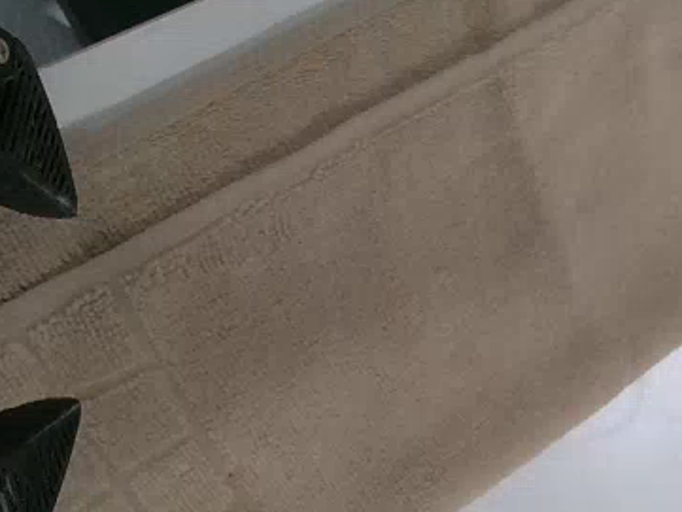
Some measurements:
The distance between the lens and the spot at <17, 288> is 21.0 cm.
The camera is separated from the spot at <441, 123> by 25.3 cm.
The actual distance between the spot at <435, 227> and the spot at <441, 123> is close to 3.5 cm.
